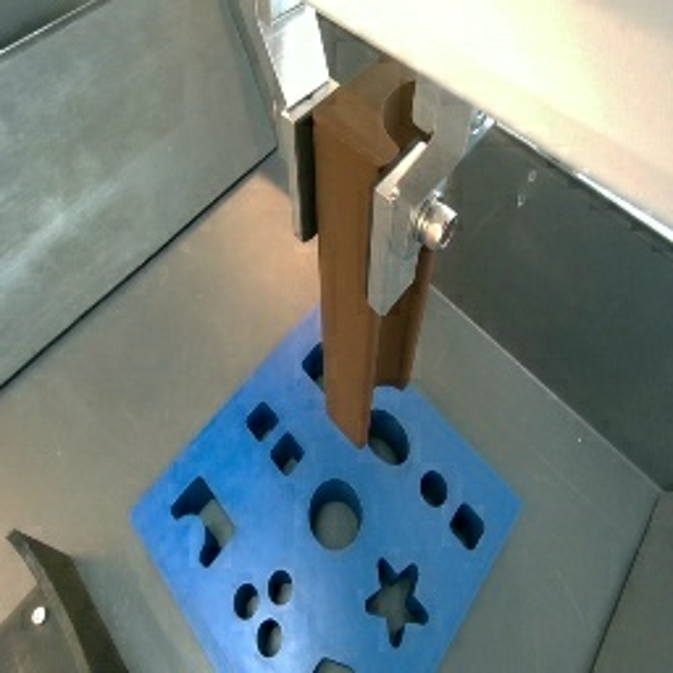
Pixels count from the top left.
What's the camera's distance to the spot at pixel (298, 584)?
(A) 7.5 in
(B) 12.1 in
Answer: B
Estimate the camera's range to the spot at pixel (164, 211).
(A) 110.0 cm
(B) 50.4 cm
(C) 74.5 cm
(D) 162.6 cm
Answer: B
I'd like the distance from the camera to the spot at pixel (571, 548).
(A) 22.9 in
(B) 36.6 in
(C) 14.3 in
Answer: C
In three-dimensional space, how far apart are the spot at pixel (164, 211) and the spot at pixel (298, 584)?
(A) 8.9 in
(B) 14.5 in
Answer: B
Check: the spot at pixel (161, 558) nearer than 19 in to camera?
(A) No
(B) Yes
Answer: B
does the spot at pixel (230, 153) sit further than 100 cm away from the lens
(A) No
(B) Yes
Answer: A
